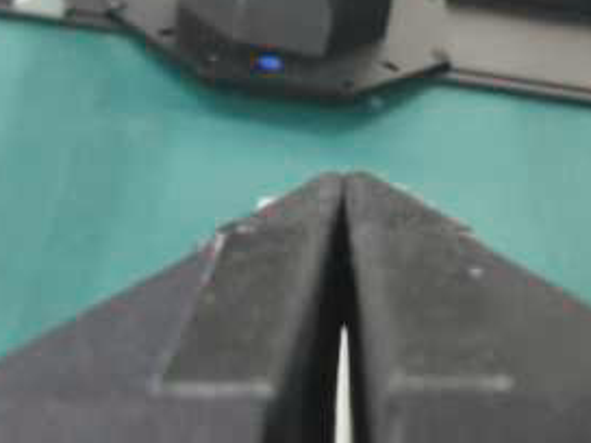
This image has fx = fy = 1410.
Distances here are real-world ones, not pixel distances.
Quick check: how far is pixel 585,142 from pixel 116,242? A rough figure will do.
26 centimeters
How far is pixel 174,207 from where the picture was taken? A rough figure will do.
61 centimeters
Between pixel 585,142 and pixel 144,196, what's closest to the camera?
pixel 144,196
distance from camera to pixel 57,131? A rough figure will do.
64 centimeters
